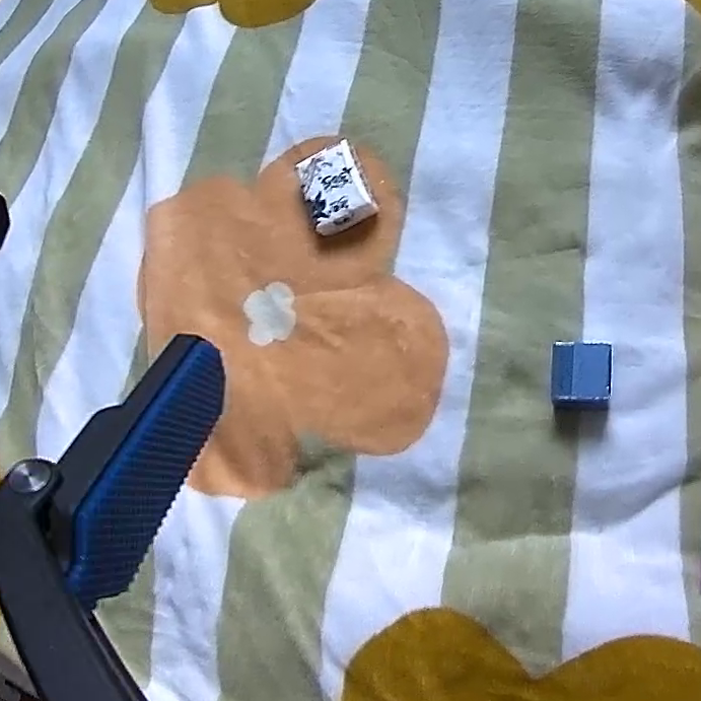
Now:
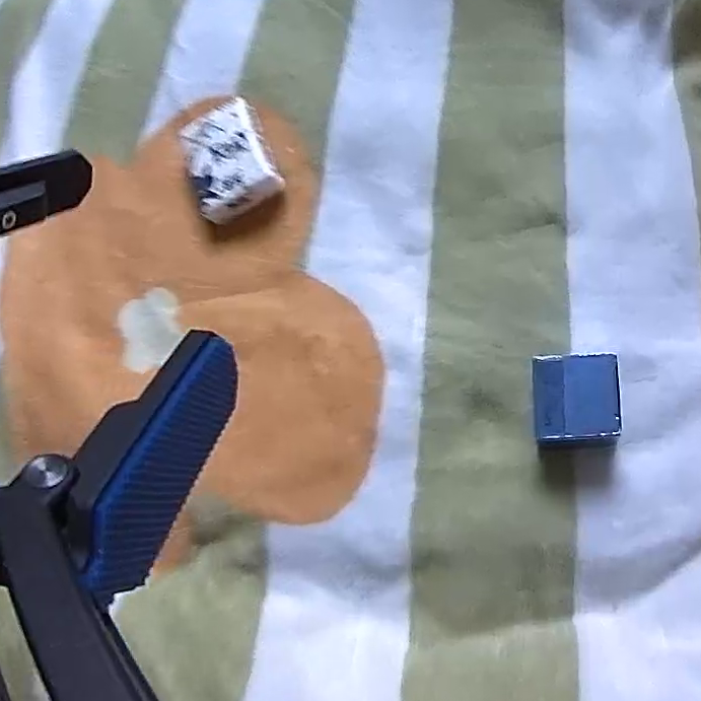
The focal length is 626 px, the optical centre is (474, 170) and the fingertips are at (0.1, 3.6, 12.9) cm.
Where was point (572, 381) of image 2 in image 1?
[579, 361]
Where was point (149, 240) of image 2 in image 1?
[269, 246]
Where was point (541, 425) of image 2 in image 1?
[555, 391]
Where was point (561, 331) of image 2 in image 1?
[576, 326]
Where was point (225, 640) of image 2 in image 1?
[319, 539]
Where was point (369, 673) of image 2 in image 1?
[422, 563]
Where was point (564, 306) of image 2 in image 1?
[580, 309]
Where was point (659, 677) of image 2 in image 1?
[627, 581]
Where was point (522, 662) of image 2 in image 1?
[531, 560]
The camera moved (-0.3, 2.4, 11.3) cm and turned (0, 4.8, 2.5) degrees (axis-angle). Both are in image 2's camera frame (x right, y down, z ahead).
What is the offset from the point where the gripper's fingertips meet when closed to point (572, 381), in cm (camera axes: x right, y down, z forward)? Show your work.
Match in image 1: (579, 361)
Lens distortion: small
Corrected for the turn = (579, 361) rotated by (0, -4.8, -2.5) degrees = (534, 355)
Disparity in x = 534 - 572 = -38 px
Pixels from centre = 534 - 474 = 60 px
Depth = (focal length × move right - pixels from centre × move ahead) / disparity = (626 × (-0.3) - 60 × 11.3) / (-38) = (-187.8 - 678) / (-38) = -865.8 / (-38) = 22.8 cm
Right of the camera ≈ 3.7 cm
Down from the camera ≈ 8.1 cm
Offset = (right, down, depth) - fingertips = (3.7, 8.1, 22.8) - (0.1, 3.6, 12.9) = (3.6, 4.5, 9.9) cm
Between the fingers? no
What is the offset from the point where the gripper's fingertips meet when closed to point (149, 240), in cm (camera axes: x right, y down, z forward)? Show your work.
Match in image 1: (269, 246)
Lens distortion: too large to triangulate
Depth by eye ≈ 31.5 cm
Right of the camera ≈ -18.2 cm
Down from the camera ≈ 4.0 cm
Offset = (right, down, depth) - fingertips = (-18.2, 4.0, 31.5) - (0.1, 3.6, 12.9) = (-18.3, 0.4, 18.6) cm
Between the fingers? no
